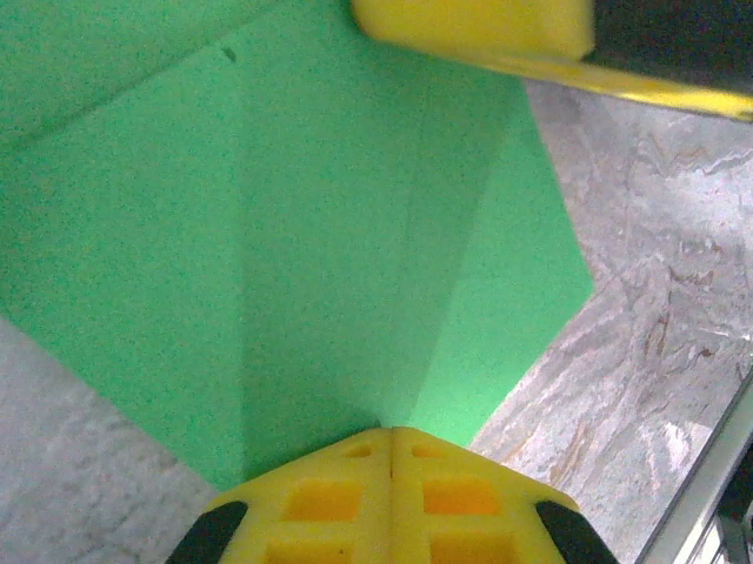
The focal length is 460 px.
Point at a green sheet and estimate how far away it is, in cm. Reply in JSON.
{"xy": [299, 246], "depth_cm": 7.7}
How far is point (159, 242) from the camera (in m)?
0.066
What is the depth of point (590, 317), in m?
0.129
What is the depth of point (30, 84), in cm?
5.4
